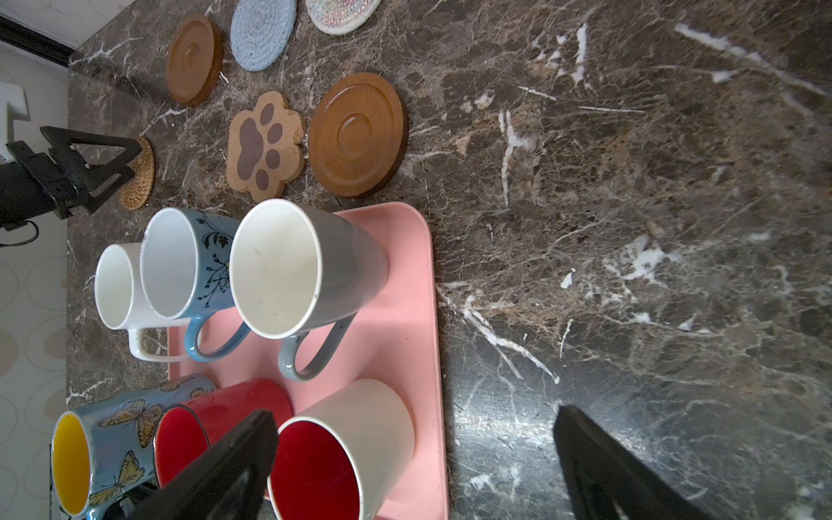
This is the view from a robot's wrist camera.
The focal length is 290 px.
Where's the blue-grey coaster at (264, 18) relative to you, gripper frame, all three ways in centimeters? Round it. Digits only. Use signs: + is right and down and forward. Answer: [-17, -17, +36]
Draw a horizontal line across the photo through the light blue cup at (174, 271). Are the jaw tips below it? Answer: Yes.
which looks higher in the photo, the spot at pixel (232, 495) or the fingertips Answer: The fingertips.
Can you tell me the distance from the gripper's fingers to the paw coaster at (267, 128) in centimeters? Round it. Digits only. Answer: 34
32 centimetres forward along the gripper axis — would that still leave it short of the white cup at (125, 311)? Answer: No.
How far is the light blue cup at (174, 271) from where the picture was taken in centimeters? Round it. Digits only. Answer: 26
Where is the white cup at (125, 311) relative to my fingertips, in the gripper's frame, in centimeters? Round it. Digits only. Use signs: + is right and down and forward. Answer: [-30, +10, +19]
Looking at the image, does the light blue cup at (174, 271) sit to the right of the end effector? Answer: No.
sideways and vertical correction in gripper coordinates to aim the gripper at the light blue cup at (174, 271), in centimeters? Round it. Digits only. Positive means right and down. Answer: [-21, +4]
